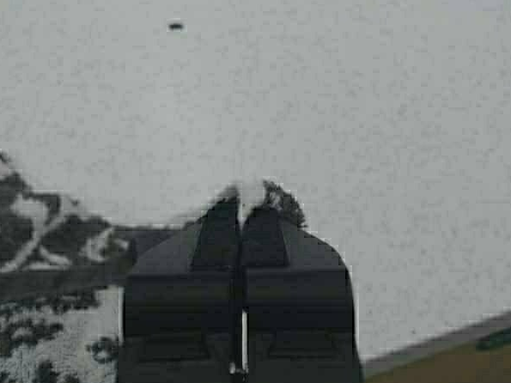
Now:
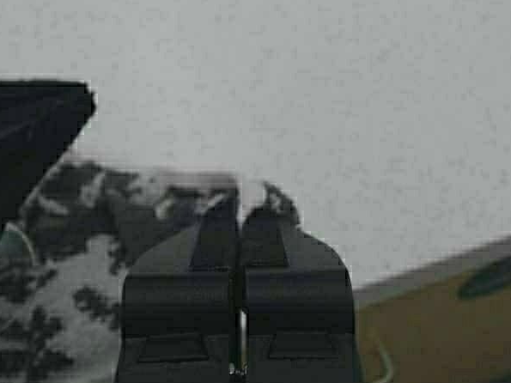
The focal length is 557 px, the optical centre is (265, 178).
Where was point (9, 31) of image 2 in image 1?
[30, 78]
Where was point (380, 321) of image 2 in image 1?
[397, 373]
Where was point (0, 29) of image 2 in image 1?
[21, 76]
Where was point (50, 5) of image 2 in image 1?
[71, 52]
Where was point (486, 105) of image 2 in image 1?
out of view
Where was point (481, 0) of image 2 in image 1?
out of view
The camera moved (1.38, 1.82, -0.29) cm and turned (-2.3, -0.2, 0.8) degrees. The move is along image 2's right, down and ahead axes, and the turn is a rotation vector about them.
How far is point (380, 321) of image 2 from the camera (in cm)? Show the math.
Same point in image 1: (397, 373)
Lens distortion: small
With the camera's turn undone = (397, 373) rotated by (2.3, 0.2, -0.8) degrees = (400, 347)
Shift in y = 347 - 321 = 26 px
Pixels from centre = 347 - 178 = 169 px
Depth = (focal length × move down - pixels from centre × move ahead) / shift = (557 × 1.82 - 169 × (-0.29)) / 26 = (1013.74 - (-49.01)) / 26 = 1062.75 / 26 = 40.9 cm
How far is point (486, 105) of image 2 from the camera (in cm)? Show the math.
Same point in image 1: out of view, so can't triangulate
Depth by eye ≈ 31.2 cm
